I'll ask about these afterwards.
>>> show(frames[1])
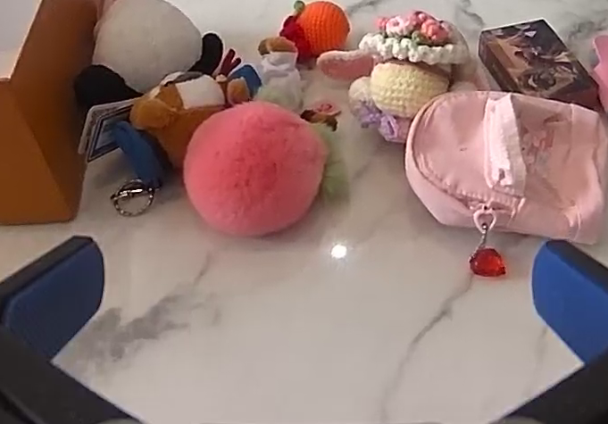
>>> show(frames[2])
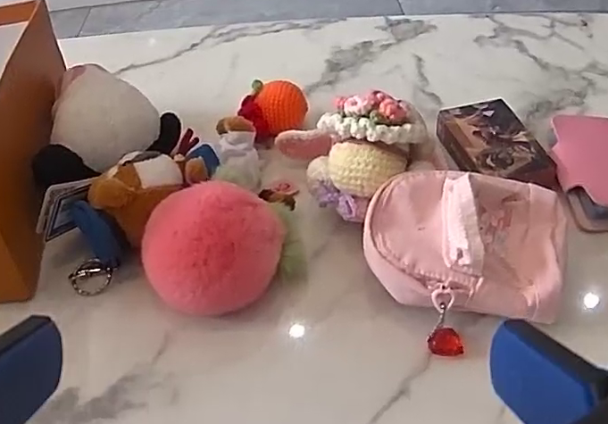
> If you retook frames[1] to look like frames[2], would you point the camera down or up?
up
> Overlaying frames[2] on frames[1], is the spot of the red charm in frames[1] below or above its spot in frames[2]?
above
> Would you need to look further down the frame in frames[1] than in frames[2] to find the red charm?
no
